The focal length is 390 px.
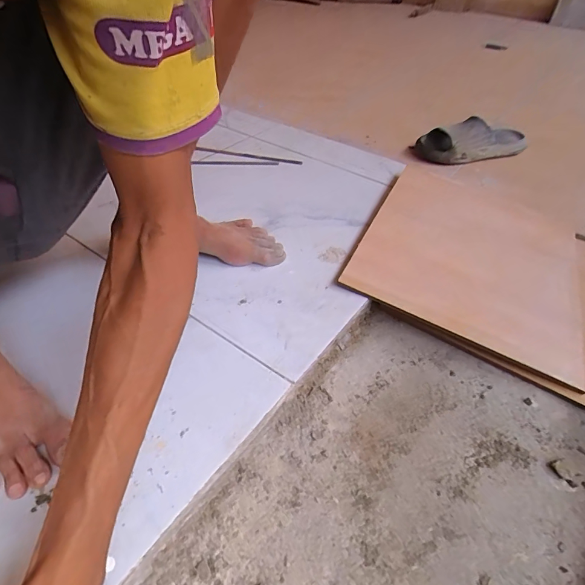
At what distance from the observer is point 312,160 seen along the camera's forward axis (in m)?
0.896

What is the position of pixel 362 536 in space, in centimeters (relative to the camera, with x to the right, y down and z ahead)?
(7.1, 24.8, 39.4)

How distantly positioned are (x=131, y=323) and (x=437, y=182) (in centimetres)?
76.6

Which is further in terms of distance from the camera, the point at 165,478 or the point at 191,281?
the point at 165,478

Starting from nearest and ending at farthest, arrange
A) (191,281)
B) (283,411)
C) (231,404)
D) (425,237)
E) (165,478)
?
1. (191,281)
2. (165,478)
3. (231,404)
4. (283,411)
5. (425,237)

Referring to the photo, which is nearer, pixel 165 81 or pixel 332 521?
pixel 165 81

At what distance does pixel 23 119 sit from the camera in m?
0.309

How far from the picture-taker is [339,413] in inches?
19.40

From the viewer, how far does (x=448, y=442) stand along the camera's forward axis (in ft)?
1.530

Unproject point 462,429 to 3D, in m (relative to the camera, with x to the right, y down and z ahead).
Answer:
(0.209, 0.169, 0.480)

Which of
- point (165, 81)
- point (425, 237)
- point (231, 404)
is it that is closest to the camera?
point (165, 81)

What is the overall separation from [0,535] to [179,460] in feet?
0.511

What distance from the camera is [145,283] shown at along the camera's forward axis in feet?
0.985

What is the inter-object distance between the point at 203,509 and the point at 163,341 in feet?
0.691

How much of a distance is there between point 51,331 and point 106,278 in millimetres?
338

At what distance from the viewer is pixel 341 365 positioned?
1.781 feet

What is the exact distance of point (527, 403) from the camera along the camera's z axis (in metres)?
0.503

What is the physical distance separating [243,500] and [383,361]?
262 mm

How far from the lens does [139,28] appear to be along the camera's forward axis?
231 mm

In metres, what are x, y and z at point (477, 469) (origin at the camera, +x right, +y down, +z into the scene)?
(0.210, 0.201, 0.443)

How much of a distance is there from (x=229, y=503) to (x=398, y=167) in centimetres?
72.3

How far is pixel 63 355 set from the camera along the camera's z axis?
58.0 centimetres

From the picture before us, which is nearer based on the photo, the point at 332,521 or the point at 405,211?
the point at 332,521
